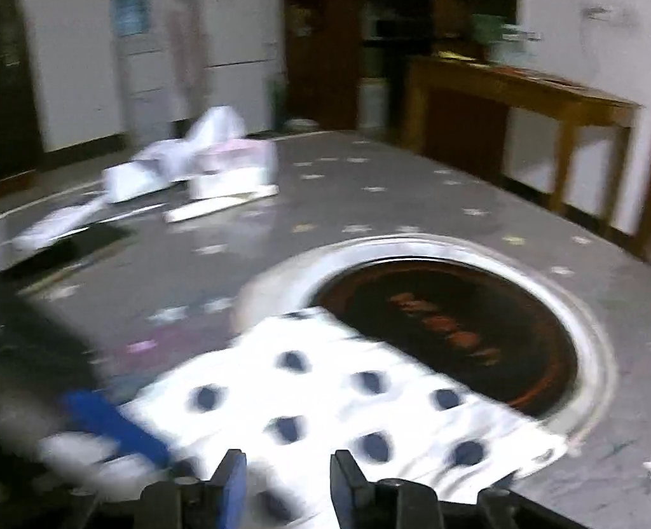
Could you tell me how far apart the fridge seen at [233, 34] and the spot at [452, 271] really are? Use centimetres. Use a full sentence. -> As the crow flies, the fridge seen at [233, 34] to the spot at [452, 271] is 326.5 cm.
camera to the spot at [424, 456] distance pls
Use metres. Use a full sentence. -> The z-distance from the camera to the spot at [424, 456] is 0.224 m.
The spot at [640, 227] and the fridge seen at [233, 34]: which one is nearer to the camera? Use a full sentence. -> Of the fridge seen at [233, 34] and the spot at [640, 227], the one nearer the lens is the spot at [640, 227].
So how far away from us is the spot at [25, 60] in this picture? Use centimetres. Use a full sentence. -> The distance between the lens and the spot at [25, 60] is 275.8 cm.
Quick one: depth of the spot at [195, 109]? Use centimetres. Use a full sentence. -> The z-distance from the camera to the spot at [195, 109] is 343.0 cm.
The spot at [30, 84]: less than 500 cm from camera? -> yes
